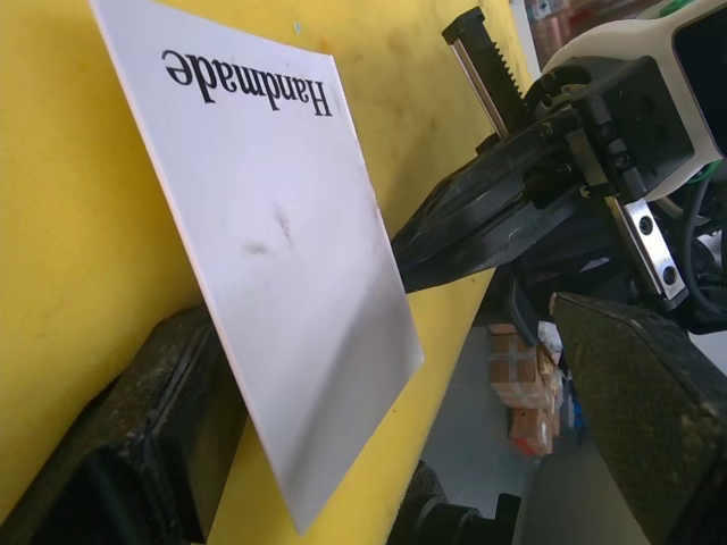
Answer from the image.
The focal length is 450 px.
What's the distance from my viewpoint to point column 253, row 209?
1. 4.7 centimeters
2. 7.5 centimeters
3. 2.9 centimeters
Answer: 2
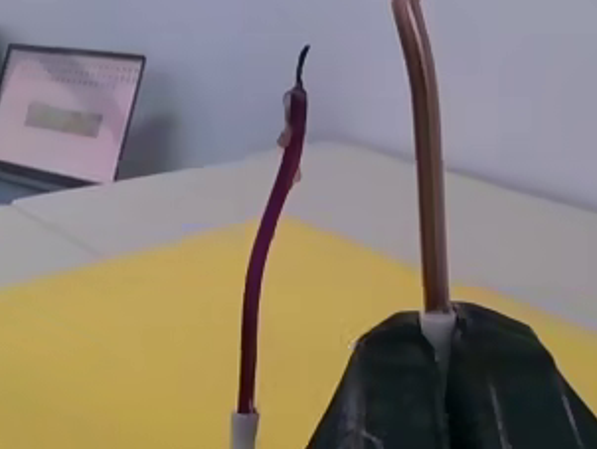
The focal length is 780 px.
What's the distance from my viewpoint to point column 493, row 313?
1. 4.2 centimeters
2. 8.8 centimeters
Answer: 2
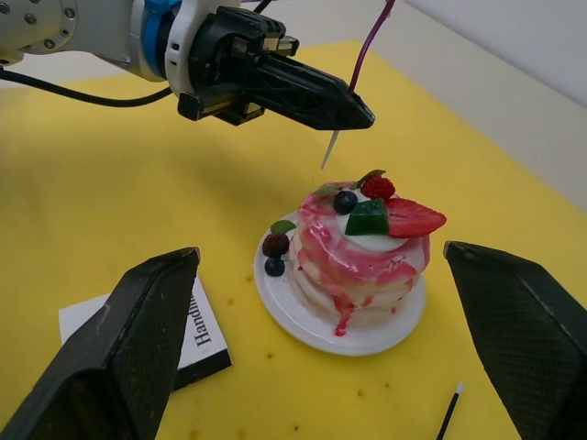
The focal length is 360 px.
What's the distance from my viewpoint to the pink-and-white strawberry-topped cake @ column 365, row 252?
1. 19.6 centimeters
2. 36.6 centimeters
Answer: 1
